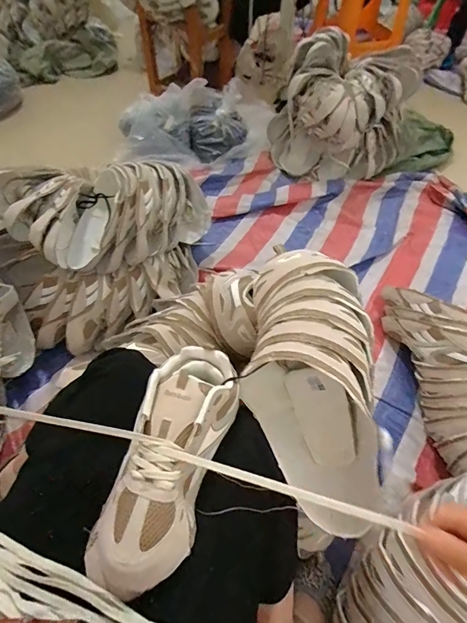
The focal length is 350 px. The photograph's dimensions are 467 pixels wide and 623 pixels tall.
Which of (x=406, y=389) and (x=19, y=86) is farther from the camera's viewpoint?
(x=19, y=86)

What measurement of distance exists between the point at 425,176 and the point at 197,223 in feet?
2.74

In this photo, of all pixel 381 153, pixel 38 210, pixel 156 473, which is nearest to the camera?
pixel 156 473

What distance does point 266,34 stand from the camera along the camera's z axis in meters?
1.57

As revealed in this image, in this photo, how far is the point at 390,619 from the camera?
0.47m

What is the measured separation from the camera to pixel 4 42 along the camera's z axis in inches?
58.24

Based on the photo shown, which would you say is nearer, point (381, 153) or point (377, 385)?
point (377, 385)

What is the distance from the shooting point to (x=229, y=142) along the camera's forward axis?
4.256 ft

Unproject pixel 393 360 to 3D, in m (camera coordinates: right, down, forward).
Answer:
(0.375, 0.115, 0.827)

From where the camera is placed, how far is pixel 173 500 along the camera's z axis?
0.36m

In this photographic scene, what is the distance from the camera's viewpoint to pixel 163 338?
594 mm

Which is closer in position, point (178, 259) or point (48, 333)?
point (48, 333)

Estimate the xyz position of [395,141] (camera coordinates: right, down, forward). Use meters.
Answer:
(0.552, -0.577, 1.200)

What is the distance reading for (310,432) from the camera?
1.597ft

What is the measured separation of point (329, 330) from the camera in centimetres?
44.3

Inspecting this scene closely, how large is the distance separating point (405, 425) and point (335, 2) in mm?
1815

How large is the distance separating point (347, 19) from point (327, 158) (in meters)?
0.76

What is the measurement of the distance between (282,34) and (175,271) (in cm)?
135.1

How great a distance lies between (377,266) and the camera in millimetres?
1015

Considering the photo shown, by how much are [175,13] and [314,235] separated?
95.1cm

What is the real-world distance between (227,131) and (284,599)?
52.07 inches

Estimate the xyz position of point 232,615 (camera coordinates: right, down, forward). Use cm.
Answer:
(-0.1, 37.5, 43.7)

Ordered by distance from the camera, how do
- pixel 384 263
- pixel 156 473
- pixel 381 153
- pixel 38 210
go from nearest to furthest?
pixel 156 473
pixel 38 210
pixel 384 263
pixel 381 153
